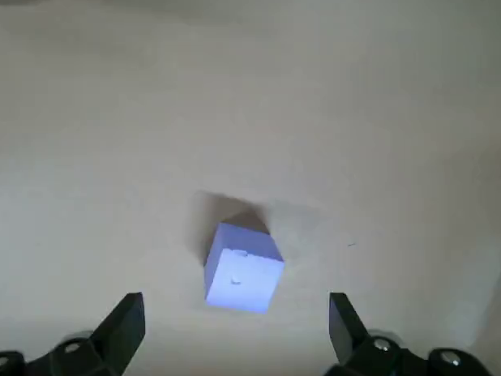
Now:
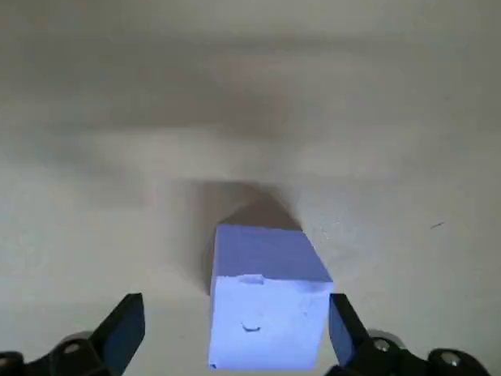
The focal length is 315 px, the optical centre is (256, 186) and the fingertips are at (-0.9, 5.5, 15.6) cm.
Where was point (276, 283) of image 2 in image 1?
[253, 258]
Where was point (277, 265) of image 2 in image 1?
[255, 248]
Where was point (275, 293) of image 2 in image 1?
[252, 263]
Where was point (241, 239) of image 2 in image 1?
[235, 232]
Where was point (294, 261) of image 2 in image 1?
[265, 249]
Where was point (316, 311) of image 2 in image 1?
[274, 277]
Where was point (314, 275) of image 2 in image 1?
[275, 257]
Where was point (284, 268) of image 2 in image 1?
[258, 250]
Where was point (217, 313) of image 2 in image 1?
[218, 270]
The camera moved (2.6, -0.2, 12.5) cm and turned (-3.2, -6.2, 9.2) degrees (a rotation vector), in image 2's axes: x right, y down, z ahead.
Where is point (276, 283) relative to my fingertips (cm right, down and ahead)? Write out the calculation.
Same point in image 1: (253, 258)
Lens distortion: small
Without the rotation = (253, 258) rotated by (3.2, 6.2, -9.2) degrees = (297, 237)
Shift in y = 237 − 283 = -46 px
Pixels from centre = 237 − 186 = 51 px
Depth = (focal length × move down − pixels from centre × move ahead) / shift = (315 × (-0.2) − 51 × 12.5) / (-46) = (-63 − 637.5) / (-46) = -700.5 / (-46) = 15.2 cm
Right of the camera = (x − centre x) × depth / focal length = (276 − 256) × 15.2 / 315 = 1.0 cm
Down from the camera = (y − centre y) × depth / focal length = (283 − 186) × 15.2 / 315 = 4.7 cm
Offset = (right, down, depth) − fingertips = (1.0, 4.7, 15.2) − (-0.9, 5.5, 15.6) = (1.9, -0.8, -0.4) cm
Between the fingers? yes
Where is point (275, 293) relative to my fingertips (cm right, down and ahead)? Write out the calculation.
Same point in image 1: (252, 263)
Lens distortion: small
Without the rotation = (252, 263) rotated by (3.2, 6.2, -9.2) degrees = (297, 242)
Shift in y = 242 − 293 = -51 px
Pixels from centre = 242 − 186 = 56 px
Depth = (focal length × move down − pixels from centre × move ahead) / shift = (315 × (-0.2) − 56 × 12.5) / (-51) = (-63 − 700) / (-51) = -763 / (-51) = 15.0 cm
Right of the camera = (x − centre x) × depth / focal length = (275 − 256) × 15.0 / 315 = 0.9 cm
Down from the camera = (y − centre y) × depth / focal length = (293 − 186) × 15.0 / 315 = 5.1 cm
Offset = (right, down, depth) − fingertips = (0.9, 5.1, 15.0) − (-0.9, 5.5, 15.6) = (1.8, -0.4, -0.6) cm
Between the fingers? yes
